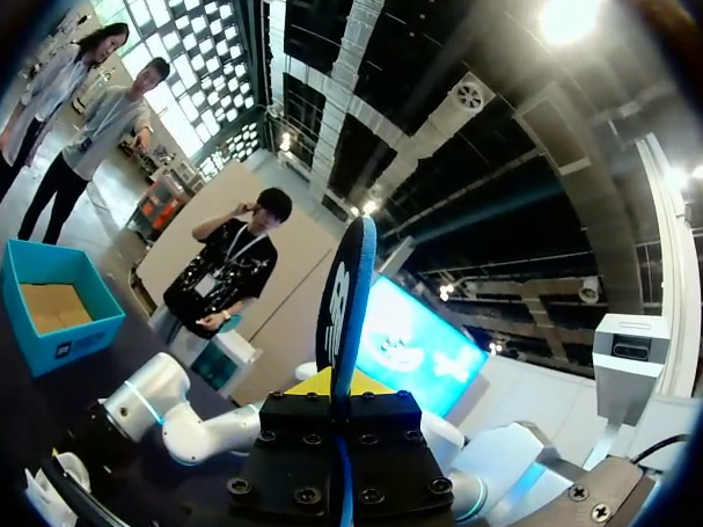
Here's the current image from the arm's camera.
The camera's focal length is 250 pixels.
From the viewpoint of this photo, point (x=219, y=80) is 4.9 metres away.
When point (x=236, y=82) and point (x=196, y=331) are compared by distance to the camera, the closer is point (x=196, y=331).
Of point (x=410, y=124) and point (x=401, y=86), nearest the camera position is point (x=401, y=86).
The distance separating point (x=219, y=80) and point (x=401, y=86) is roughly 5.4 metres.
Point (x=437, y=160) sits 4.2 metres from the camera.
